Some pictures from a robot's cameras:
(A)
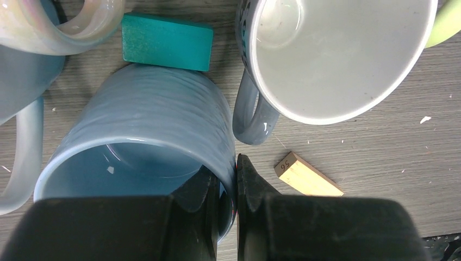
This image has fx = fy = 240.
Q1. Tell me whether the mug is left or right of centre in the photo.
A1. right

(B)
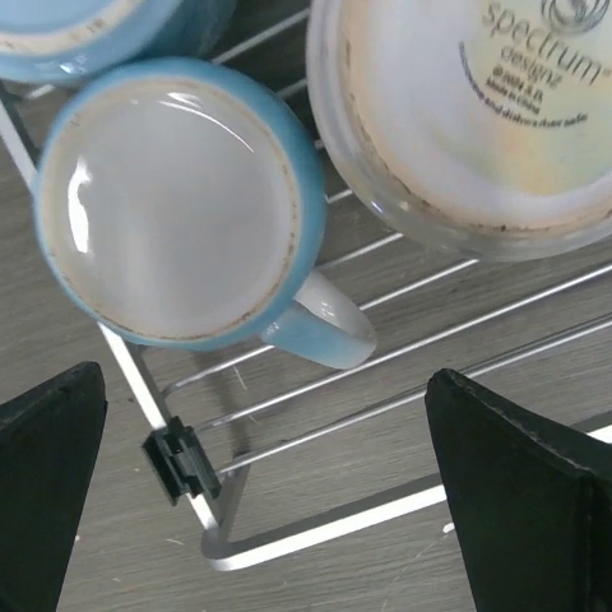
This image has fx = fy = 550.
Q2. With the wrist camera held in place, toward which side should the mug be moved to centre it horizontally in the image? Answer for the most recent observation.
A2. left

